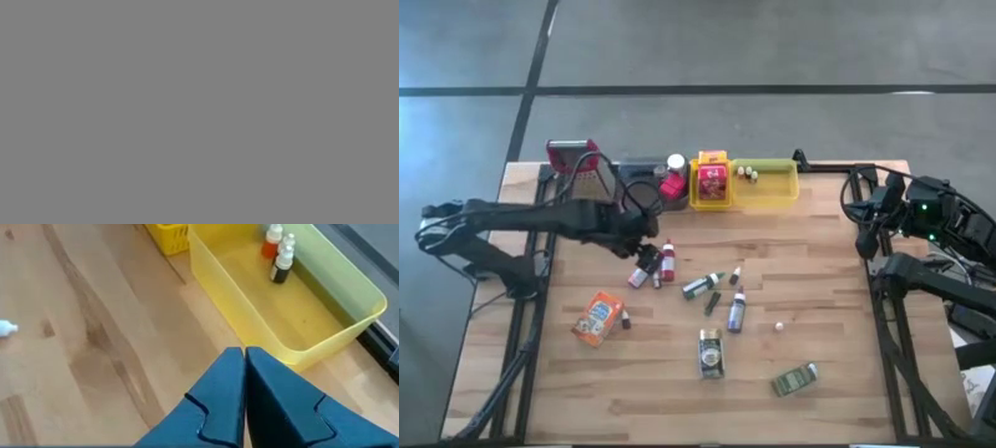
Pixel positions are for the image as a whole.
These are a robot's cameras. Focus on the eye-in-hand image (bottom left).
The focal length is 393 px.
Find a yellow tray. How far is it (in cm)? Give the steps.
Pixel: (314, 310)
Endpoints: (229, 324), (321, 232)
Size in the image = √((321 − 229)² + (324 − 232)²) = 130 px
Physical size ≈ 14.0 cm
Distance = focal length × physical size / size in the image = 393 × 14.0 / 130 = 42.3 cm
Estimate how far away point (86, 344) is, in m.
0.37
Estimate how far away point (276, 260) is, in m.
0.43
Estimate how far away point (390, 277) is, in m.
1.70
